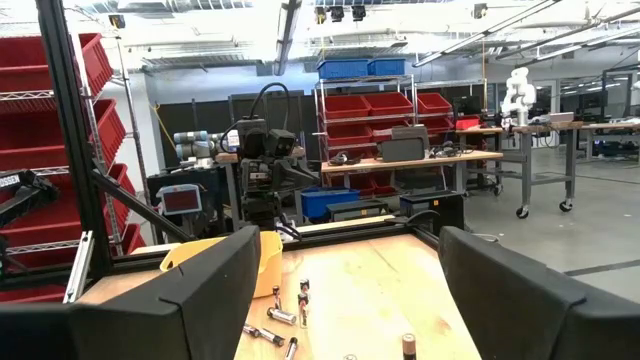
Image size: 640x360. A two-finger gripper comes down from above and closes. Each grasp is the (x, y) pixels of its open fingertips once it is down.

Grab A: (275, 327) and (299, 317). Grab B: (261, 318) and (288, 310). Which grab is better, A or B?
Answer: B

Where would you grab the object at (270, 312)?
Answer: [[257, 322], [292, 306]]

